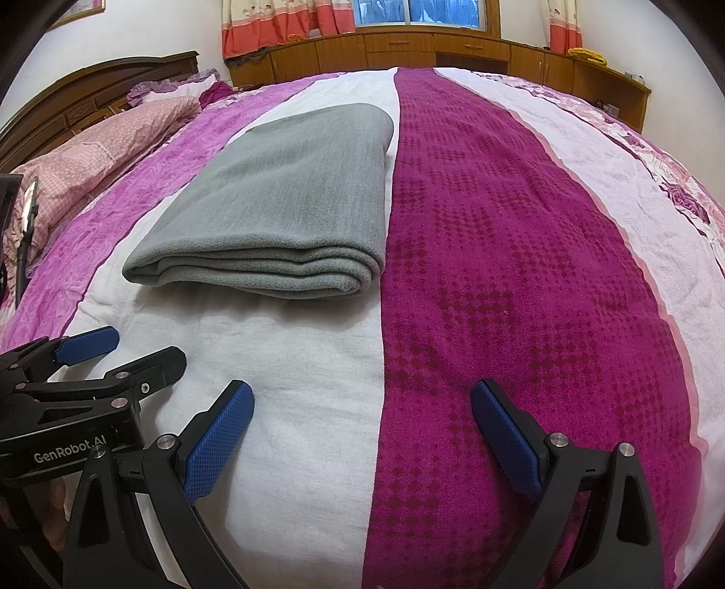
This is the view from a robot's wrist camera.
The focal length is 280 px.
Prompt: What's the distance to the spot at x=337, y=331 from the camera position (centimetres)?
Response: 11.8 cm

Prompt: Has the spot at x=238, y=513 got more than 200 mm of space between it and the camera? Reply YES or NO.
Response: NO

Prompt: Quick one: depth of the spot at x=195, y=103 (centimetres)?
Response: 69.1 cm

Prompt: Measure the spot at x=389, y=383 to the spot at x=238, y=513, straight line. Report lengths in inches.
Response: 3.0 in

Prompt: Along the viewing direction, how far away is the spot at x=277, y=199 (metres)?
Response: 0.134 m

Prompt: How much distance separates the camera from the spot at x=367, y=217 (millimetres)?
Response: 120 mm

